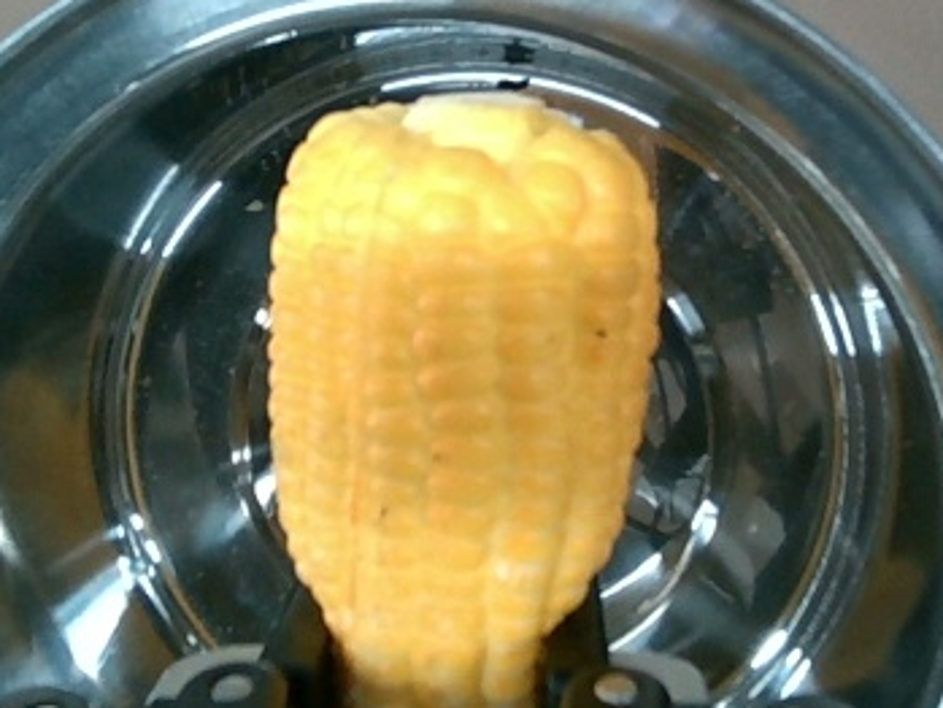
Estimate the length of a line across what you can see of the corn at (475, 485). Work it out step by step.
True size ~ 4.3 cm
Endpoints: (279, 485), (628, 485)
Size in the image = 628 - 279 = 349 px
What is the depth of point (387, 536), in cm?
12.1
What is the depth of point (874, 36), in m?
0.301
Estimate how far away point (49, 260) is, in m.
0.210
